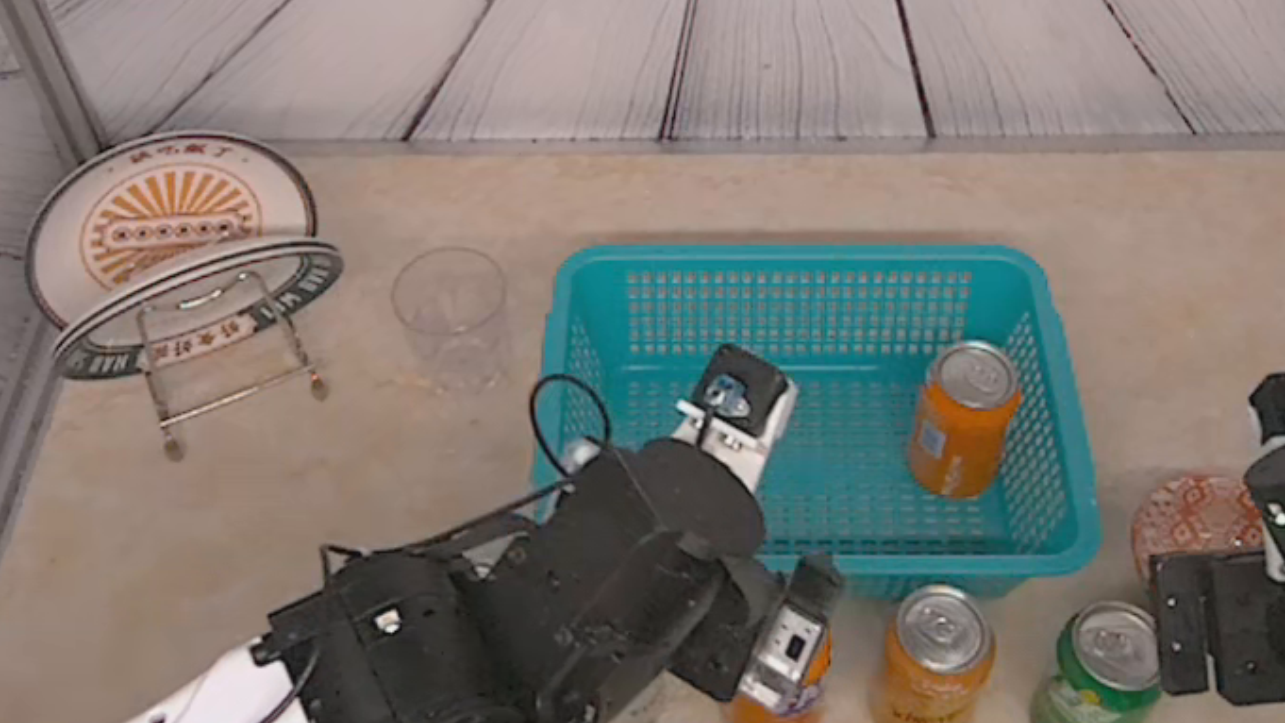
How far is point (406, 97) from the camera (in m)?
1.234
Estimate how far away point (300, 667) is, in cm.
47.2
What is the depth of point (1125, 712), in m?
0.816
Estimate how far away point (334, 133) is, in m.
1.269
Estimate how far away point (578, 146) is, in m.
1.267
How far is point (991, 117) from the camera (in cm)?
125.5
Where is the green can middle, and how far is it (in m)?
(1093, 705), 0.816 m
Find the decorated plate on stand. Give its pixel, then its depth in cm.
(133, 218), 98.5 cm
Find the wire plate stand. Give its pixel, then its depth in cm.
(210, 338), 105.2 cm
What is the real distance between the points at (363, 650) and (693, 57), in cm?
78.7
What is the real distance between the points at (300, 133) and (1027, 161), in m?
0.641
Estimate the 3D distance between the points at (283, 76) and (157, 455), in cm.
35.4
